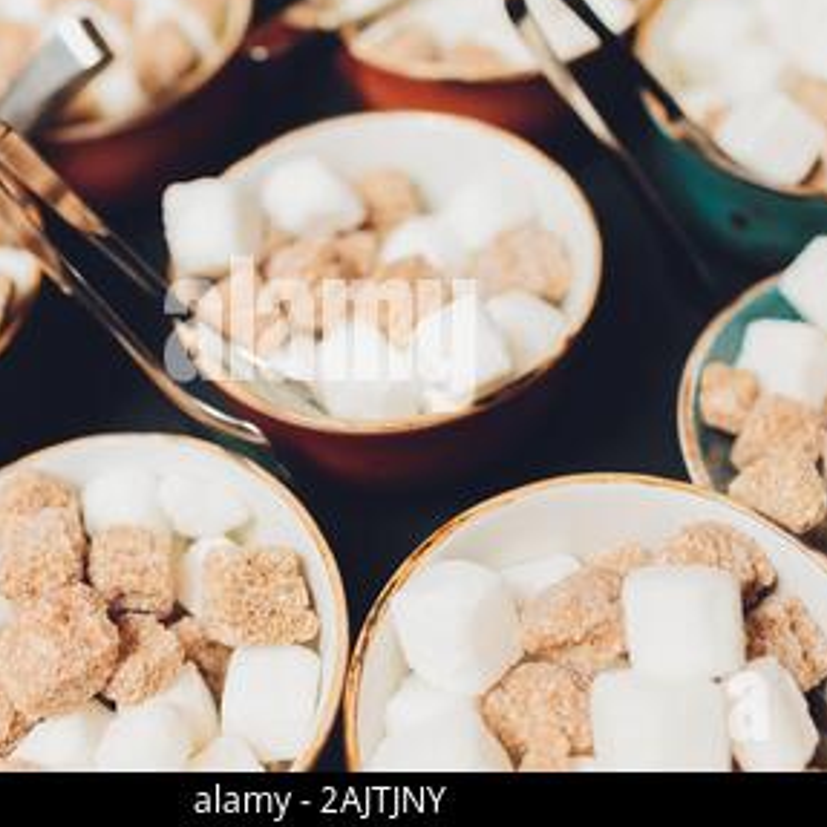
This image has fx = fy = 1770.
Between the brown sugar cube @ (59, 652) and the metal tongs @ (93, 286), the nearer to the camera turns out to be the brown sugar cube.
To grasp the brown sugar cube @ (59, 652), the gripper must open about 2.1 cm.
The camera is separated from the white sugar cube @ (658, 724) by 31.9 cm.
